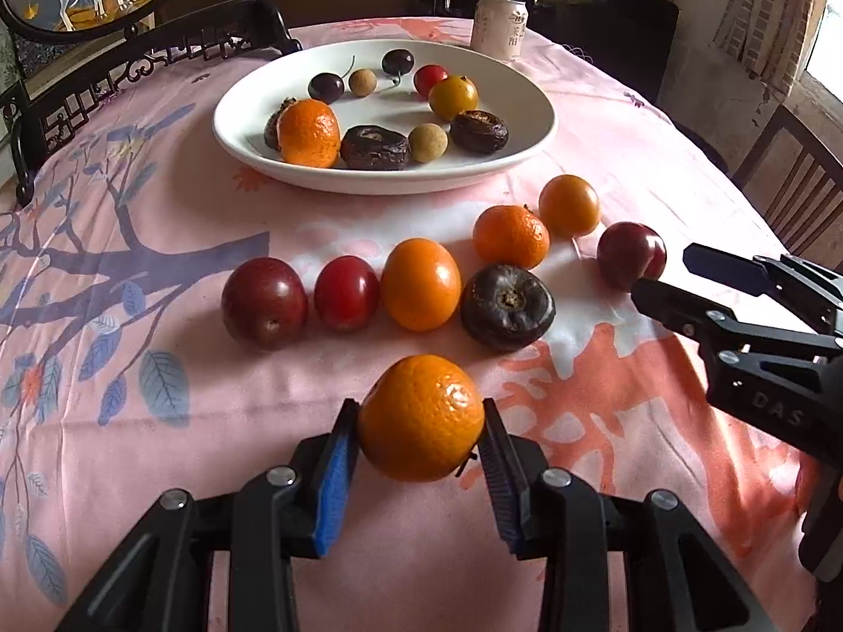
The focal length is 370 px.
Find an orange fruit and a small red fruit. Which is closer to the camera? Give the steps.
Orange fruit: at (422, 416), depth ≈ 9.6 cm
Small red fruit: at (348, 286), depth ≈ 14.8 cm
Comparison: 9.6 < 14.8
Closer to the camera: orange fruit
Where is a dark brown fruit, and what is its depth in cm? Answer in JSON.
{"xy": [478, 131], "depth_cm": 22.0}
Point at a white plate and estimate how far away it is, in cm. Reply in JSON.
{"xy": [508, 93], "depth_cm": 27.5}
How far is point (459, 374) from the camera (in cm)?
10.9
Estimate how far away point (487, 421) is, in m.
0.106
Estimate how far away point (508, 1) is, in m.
0.312
